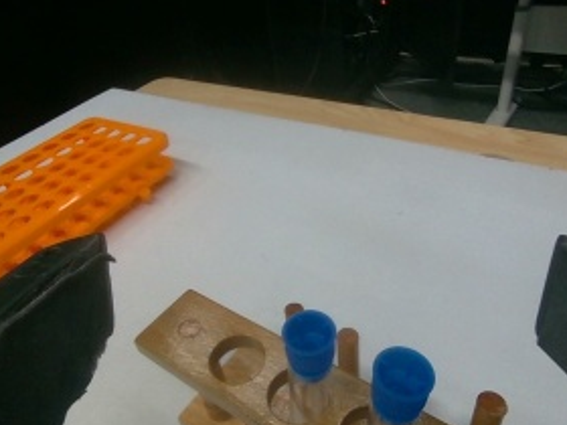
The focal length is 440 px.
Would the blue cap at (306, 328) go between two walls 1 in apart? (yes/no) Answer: yes
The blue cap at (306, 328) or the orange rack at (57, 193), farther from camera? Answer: the orange rack
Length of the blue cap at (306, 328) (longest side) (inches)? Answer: about 0.9 in
